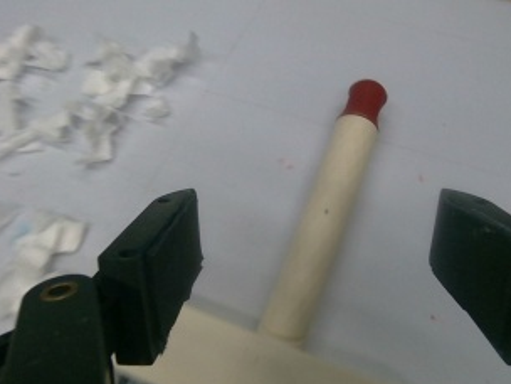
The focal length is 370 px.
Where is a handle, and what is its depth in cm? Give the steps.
Pixel: (323, 221)
Endpoints: (307, 202), (349, 218)
Size in pixels = sqrt((349 - 307)^2 + (218 - 202)^2) = 45 px
Real size: about 2.2 cm
Depth = focal length * real size / size in pixels = 370 * 2.2 / 45 = 18.1 cm
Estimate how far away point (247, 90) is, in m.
0.22
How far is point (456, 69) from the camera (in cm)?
23.0
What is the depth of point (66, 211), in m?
0.19
